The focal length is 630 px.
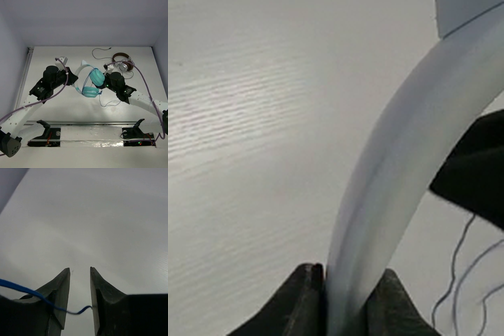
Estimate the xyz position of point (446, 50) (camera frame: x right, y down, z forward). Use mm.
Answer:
(21, -22, 120)

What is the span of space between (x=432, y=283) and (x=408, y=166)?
0.354 meters

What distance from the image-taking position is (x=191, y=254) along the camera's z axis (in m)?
0.384

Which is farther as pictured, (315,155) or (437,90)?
(315,155)

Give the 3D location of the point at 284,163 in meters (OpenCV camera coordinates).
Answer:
(-0.034, -0.003, 0.429)

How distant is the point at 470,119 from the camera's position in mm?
115

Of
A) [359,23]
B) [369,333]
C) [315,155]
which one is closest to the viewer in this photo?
[369,333]

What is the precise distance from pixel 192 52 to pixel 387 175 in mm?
330

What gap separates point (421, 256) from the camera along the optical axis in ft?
1.500

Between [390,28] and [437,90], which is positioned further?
[390,28]

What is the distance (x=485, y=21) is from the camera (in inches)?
4.54

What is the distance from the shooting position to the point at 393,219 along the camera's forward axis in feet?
0.389

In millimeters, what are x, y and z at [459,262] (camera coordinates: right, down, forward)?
(94, 72, 470)

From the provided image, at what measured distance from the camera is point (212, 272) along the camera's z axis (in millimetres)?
386

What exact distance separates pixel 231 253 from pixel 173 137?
0.264 feet

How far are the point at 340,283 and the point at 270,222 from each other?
0.965ft

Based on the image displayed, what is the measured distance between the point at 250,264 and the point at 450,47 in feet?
0.988

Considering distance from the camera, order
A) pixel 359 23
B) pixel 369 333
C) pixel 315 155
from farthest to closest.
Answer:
pixel 359 23 > pixel 315 155 > pixel 369 333

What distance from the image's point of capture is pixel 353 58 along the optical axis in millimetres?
478

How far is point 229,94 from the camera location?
16.70 inches

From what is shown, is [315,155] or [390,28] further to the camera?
[390,28]

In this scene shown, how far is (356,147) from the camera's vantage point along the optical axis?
0.457m

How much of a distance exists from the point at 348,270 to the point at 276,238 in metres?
0.294
